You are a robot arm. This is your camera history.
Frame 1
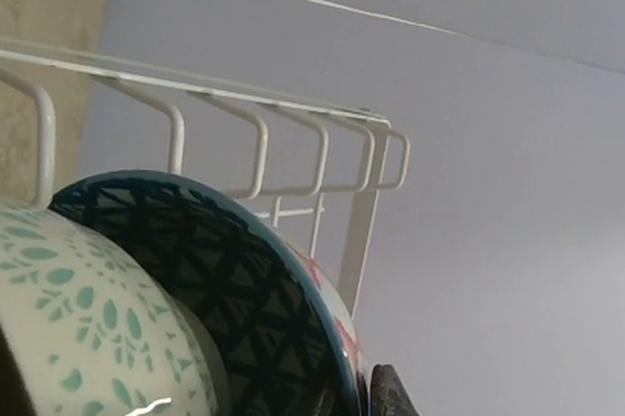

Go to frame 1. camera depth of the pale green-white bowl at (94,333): 95 millimeters.
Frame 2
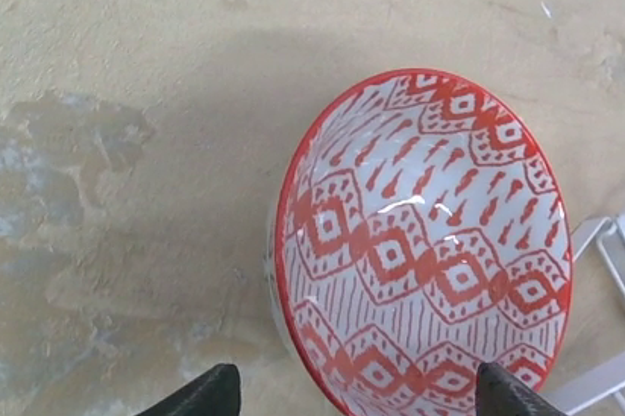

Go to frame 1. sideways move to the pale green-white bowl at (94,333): Left 40 millimeters.
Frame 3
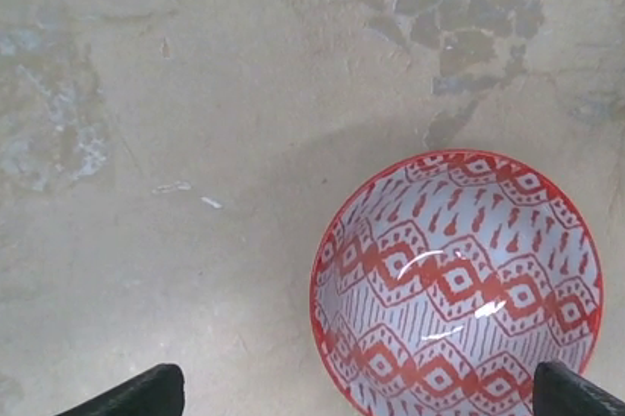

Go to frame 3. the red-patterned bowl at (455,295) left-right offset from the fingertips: Right 40 millimeters.
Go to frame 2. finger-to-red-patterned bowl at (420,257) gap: 95 millimeters.
